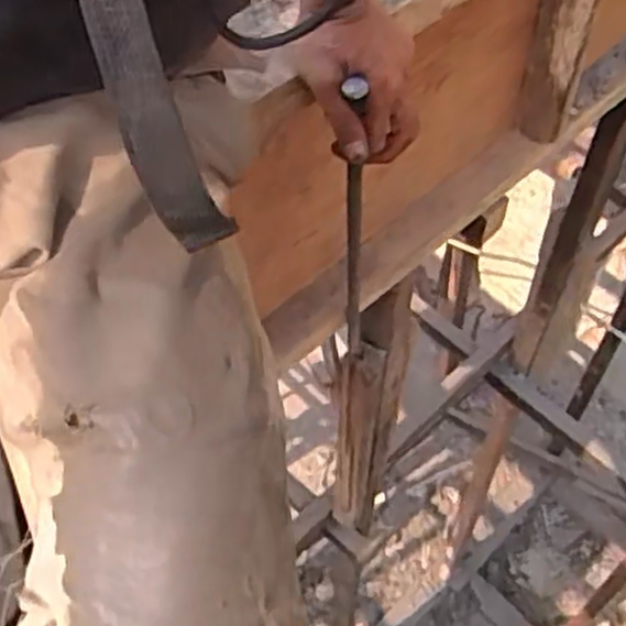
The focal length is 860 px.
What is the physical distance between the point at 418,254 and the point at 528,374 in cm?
122.5

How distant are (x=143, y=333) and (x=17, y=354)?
58 millimetres

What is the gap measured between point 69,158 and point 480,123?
0.700 m

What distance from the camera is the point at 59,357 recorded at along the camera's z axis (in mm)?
377

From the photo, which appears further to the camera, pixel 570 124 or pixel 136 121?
pixel 570 124

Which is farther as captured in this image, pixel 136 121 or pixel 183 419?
pixel 183 419

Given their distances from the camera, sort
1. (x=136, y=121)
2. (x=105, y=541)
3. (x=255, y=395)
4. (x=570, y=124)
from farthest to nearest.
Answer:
(x=570, y=124)
(x=255, y=395)
(x=105, y=541)
(x=136, y=121)

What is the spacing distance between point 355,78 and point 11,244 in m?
0.325

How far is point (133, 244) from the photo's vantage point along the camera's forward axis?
39.0 centimetres

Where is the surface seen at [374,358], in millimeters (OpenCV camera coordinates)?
(99, 73, 1378)

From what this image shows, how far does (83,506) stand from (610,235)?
2.324m

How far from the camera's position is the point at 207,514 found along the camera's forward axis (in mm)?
367

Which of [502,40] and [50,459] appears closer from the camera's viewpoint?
[50,459]

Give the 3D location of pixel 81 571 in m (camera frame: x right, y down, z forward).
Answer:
(-0.099, 0.111, 0.366)

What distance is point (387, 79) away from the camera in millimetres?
634

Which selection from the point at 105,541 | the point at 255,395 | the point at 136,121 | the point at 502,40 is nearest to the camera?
the point at 136,121

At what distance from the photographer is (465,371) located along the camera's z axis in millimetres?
2213

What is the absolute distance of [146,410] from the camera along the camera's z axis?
37.0cm

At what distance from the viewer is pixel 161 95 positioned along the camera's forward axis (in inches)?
10.71

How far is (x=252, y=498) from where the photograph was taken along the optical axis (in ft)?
1.256

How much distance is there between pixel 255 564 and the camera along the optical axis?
37.5cm

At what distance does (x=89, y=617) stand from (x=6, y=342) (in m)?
0.127

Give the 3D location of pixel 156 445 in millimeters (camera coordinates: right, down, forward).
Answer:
(-67, 57, 367)
